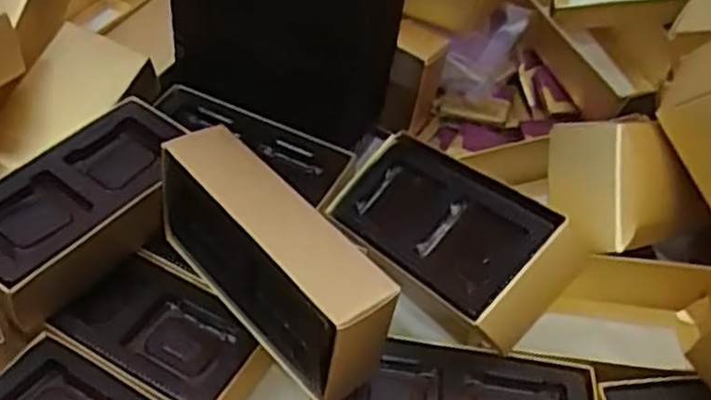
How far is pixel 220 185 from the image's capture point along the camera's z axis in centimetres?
29.8

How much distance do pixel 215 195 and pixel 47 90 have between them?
0.489 feet

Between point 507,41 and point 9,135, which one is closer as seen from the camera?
point 9,135

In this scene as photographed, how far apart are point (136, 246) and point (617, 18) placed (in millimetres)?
296

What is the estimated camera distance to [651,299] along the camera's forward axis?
37.6 centimetres

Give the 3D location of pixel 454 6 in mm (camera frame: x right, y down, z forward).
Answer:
(53, -106, 430)

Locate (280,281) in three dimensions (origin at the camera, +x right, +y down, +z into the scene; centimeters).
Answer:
(-2.9, 3.1, 27.6)

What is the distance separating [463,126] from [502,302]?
180 millimetres

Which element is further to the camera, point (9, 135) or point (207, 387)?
point (9, 135)

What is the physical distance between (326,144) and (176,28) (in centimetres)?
11.3

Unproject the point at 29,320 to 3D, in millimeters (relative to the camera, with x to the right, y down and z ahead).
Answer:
(-136, 50, 291)

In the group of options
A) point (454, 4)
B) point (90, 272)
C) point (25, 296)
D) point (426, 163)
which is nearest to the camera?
point (25, 296)

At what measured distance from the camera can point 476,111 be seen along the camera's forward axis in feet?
1.498

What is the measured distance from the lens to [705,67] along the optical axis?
1.197 feet

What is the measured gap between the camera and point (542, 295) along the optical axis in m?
0.307

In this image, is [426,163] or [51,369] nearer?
[51,369]

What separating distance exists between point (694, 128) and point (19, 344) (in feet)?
0.983

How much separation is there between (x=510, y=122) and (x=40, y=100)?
10.51 inches

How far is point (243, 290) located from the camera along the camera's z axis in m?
0.312

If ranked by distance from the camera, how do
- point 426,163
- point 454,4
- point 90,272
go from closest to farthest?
point 90,272
point 426,163
point 454,4

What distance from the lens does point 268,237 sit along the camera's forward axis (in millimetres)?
276

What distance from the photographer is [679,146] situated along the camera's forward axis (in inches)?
13.51

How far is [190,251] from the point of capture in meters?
0.328
